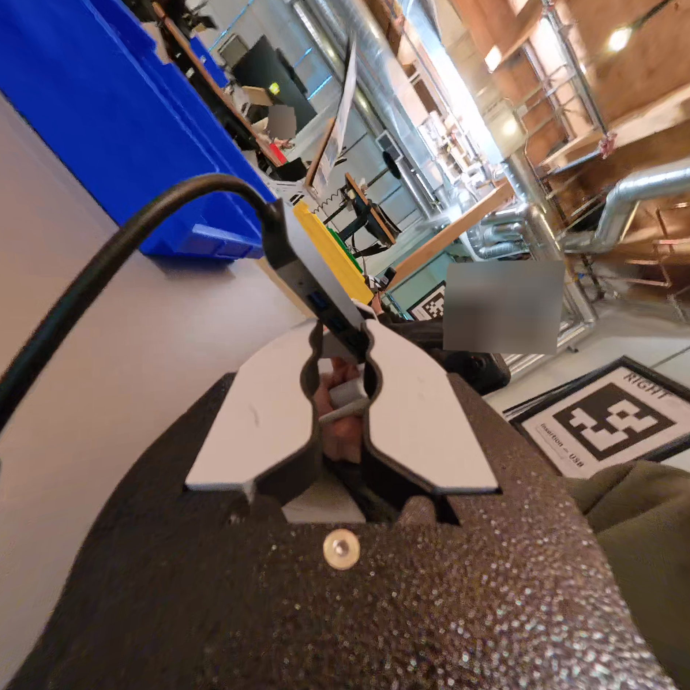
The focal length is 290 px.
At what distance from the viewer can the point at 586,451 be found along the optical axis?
632mm

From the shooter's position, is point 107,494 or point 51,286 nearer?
point 107,494

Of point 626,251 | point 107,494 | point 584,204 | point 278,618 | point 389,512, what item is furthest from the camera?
point 584,204

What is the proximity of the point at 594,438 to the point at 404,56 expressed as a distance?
6.135m

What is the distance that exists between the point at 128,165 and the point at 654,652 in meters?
0.530

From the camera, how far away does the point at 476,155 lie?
3.582 metres

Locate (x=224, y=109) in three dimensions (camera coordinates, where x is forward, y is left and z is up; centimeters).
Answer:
(275.1, 112.3, 217.9)

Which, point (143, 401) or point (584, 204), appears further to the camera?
point (584, 204)

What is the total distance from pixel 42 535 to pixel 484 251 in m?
5.627

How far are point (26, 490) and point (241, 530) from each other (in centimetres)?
12.1

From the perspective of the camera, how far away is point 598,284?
3689 millimetres

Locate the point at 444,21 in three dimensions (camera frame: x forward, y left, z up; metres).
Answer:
(2.753, -0.917, 2.978)

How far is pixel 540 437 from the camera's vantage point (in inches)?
28.18

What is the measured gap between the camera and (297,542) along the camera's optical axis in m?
0.049

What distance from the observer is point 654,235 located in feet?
9.634

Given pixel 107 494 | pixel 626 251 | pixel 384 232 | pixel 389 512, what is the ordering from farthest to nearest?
pixel 626 251 > pixel 384 232 > pixel 389 512 > pixel 107 494

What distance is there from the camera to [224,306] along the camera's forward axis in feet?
1.073

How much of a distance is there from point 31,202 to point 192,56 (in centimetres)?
323.0

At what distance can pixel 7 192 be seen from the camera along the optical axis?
0.610 ft

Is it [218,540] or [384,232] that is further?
[384,232]

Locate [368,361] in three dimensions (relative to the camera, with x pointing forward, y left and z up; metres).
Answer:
(0.100, -0.008, -0.006)

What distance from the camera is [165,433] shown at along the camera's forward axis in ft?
0.240

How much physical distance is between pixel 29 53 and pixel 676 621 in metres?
0.637
